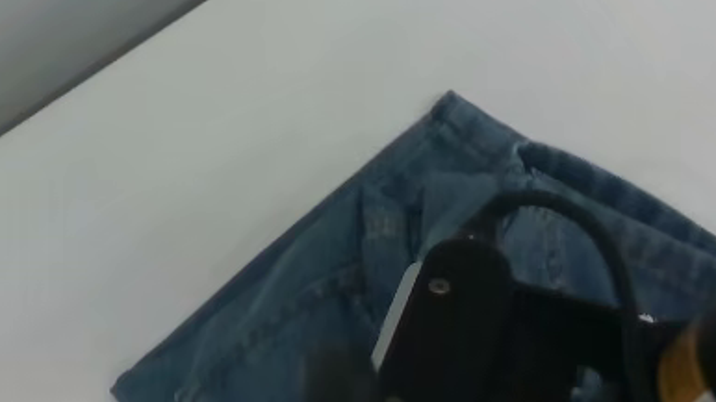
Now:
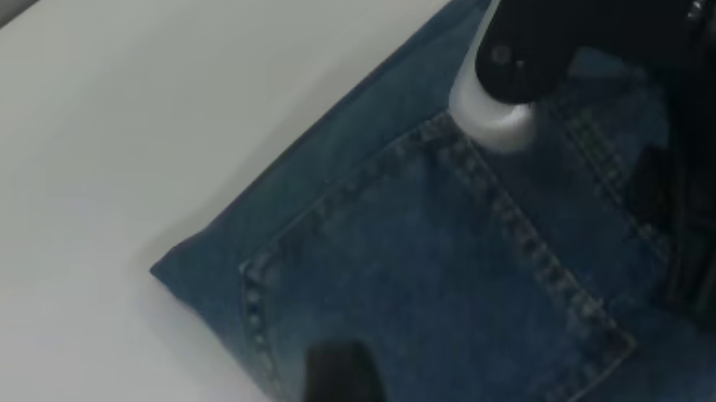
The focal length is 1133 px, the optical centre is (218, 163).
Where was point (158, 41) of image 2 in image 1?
[129, 168]
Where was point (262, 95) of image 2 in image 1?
[223, 221]
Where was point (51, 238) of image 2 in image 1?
[20, 348]
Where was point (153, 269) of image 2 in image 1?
[112, 389]
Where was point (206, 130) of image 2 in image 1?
[170, 252]
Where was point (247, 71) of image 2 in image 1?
[210, 199]
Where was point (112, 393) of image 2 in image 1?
out of view
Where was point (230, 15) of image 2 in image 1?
[197, 147]
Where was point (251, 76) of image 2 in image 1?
[213, 204]
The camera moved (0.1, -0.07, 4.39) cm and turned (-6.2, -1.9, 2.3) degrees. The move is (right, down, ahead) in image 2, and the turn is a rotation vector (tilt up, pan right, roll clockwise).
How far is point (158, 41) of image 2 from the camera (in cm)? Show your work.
Same point in image 1: (129, 168)
Lens distortion: small
Without the rotation = (129, 168) rotated by (6.2, 1.9, -2.3) degrees = (164, 48)
Parallax in y = 48 − 41 = 7 px, too small to triangulate
Depth ≈ 54.2 cm
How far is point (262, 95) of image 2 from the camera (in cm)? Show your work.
Same point in image 1: (223, 221)
Lens distortion: small
Without the rotation = (223, 221) rotated by (6.2, 1.9, -2.3) degrees = (260, 97)
Parallax in x = 260 − 262 = -2 px, too small to triangulate
Depth ≈ 52.1 cm
